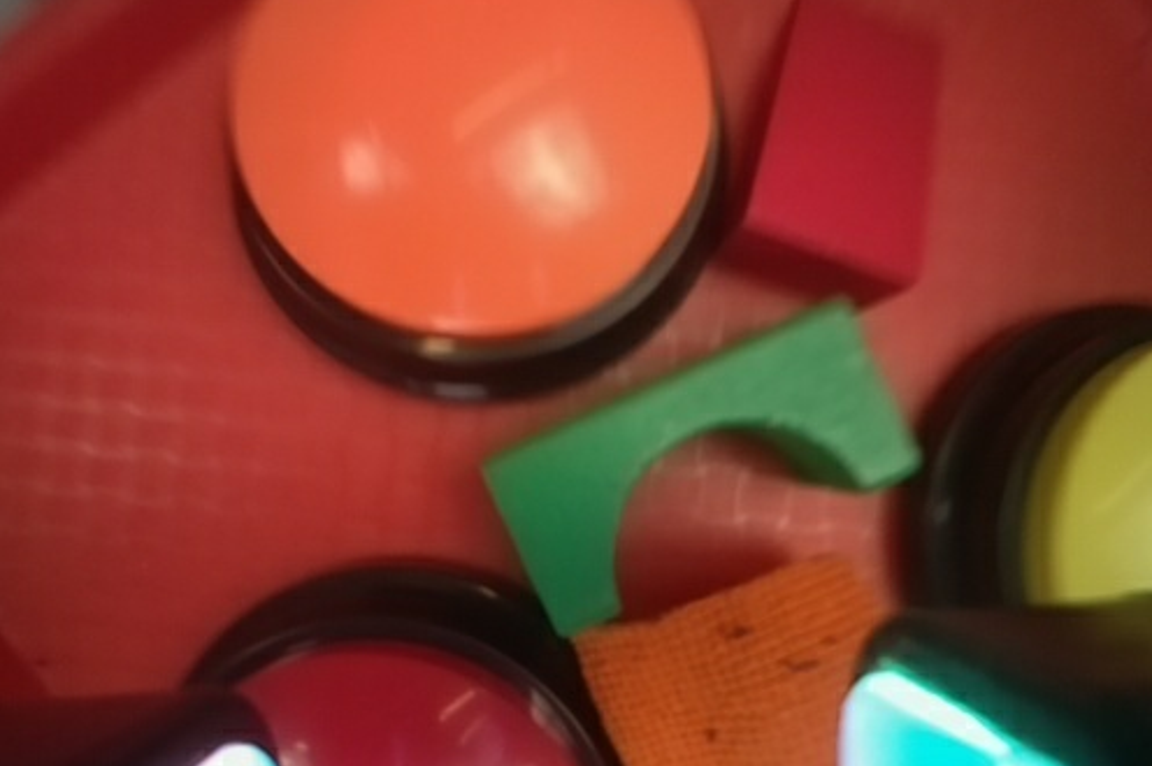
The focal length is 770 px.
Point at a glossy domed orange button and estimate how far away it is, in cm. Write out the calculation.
Pixel: (477, 112)
Edges: (231, 119), (714, 119)
Size in pixels = 714 − 231 = 483 px
True size ≈ 7.0 cm
Distance from the camera = focal length × true size ÷ size in pixels = 770 × 7.0 ÷ 483 = 11.2 cm
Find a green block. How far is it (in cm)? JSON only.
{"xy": [802, 386], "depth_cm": 11.3}
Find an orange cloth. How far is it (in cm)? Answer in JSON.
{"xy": [718, 695], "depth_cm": 11.3}
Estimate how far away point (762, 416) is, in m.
0.112
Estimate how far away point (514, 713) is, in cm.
11.0
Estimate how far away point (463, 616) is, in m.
0.119
